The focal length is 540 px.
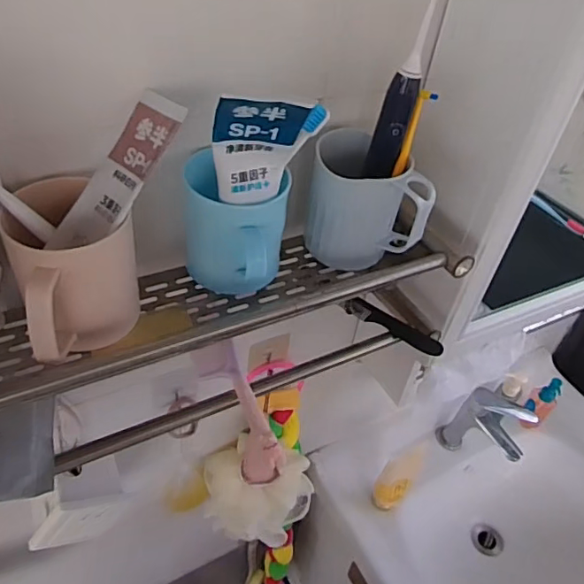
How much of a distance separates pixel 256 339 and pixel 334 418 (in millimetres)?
321

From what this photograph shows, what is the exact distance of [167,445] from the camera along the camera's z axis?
0.686m

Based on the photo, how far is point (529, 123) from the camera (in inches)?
17.08

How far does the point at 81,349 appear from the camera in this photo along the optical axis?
15.76 inches

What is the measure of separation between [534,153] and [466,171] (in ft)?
0.209

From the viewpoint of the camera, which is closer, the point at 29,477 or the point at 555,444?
the point at 29,477

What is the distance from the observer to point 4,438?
0.404 meters

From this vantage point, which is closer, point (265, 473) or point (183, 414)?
point (183, 414)

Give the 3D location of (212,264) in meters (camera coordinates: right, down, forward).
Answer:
(-0.066, -0.023, 0.445)

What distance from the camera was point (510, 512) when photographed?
102.8 centimetres

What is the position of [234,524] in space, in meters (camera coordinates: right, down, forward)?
(-0.078, 0.313, 0.722)

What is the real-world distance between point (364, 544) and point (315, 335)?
0.390 m

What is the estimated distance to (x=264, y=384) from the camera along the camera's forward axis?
481mm

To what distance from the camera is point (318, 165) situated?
0.452 metres

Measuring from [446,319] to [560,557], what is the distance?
2.204 feet

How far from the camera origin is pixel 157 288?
46.7 cm

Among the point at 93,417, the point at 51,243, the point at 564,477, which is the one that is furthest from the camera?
the point at 564,477

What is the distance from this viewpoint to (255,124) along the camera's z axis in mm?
356

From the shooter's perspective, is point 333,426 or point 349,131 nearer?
point 349,131

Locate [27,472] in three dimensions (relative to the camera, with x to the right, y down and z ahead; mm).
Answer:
(-193, 132, 393)

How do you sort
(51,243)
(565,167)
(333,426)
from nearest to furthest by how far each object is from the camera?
(51,243), (333,426), (565,167)

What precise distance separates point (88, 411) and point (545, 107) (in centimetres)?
51.9

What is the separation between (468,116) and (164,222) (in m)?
0.290
